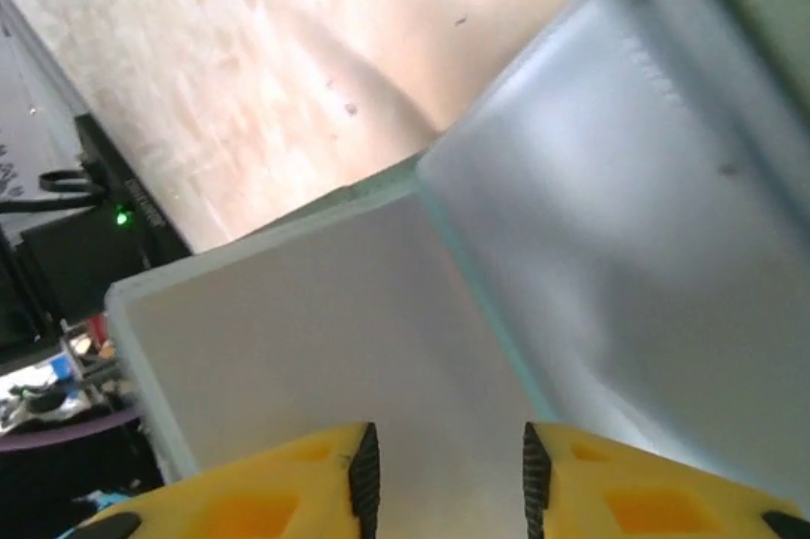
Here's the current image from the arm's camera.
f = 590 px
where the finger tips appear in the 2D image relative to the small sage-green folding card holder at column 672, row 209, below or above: below
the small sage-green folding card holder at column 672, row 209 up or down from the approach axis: up
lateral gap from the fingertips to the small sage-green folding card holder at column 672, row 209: right 35 millimeters
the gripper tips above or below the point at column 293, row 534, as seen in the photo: above
